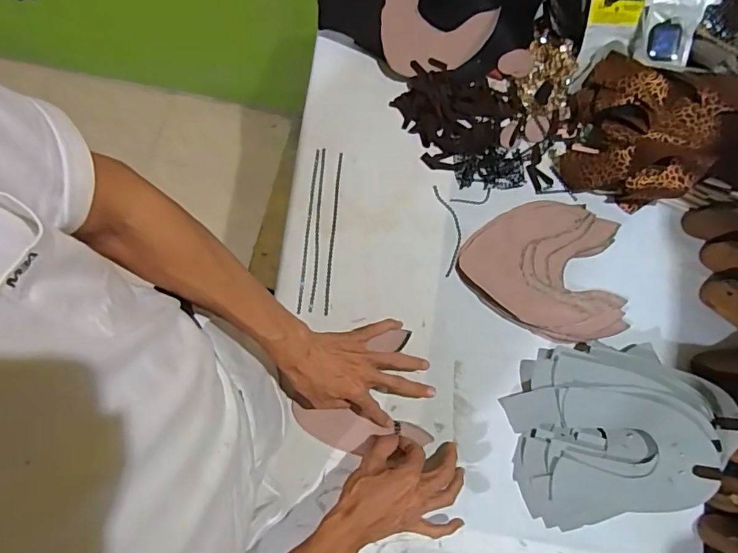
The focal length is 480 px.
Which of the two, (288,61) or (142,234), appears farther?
(288,61)

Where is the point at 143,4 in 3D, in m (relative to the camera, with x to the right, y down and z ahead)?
(-0.558, -0.674, 1.222)

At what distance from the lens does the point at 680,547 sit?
22.77 inches

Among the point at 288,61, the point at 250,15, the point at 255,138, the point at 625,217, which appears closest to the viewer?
the point at 625,217

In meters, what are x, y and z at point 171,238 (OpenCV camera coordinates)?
(-0.161, -0.030, 0.397)

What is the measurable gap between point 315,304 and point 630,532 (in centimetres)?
48.8

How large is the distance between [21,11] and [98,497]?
1.629 meters

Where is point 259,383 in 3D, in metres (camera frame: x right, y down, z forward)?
(-0.122, 0.120, 0.540)

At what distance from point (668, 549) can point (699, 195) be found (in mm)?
451

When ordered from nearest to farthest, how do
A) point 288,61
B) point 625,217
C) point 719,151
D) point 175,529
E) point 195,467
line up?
point 175,529
point 195,467
point 719,151
point 625,217
point 288,61

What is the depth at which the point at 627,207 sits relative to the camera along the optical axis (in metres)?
0.673

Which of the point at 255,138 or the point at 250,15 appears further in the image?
the point at 255,138

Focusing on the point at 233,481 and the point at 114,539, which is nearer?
the point at 114,539

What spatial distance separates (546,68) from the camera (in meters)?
0.695

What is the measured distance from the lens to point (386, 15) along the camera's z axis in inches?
28.27

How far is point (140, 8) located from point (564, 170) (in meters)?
1.142

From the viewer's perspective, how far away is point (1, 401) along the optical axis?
0.195 metres

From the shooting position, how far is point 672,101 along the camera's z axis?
625 mm

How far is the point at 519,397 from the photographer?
0.615 metres

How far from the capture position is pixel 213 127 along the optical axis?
1585 millimetres

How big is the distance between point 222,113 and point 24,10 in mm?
564

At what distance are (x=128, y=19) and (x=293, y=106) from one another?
1.553ft

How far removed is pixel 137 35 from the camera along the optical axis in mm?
1355
